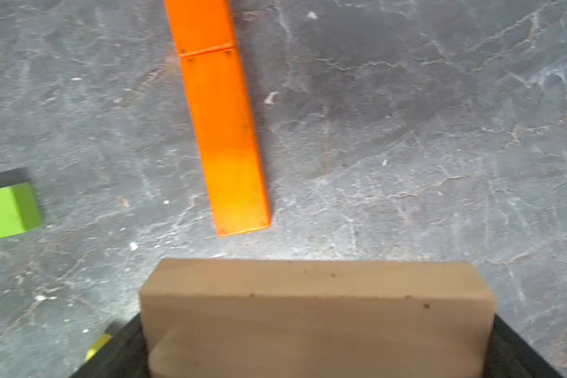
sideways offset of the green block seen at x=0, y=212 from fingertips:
17.3 centimeters to the left
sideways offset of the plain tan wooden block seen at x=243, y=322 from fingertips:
1.9 centimeters to the left
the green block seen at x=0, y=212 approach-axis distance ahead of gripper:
7.8 centimeters
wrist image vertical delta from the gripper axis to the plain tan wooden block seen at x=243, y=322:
1.5 centimeters up
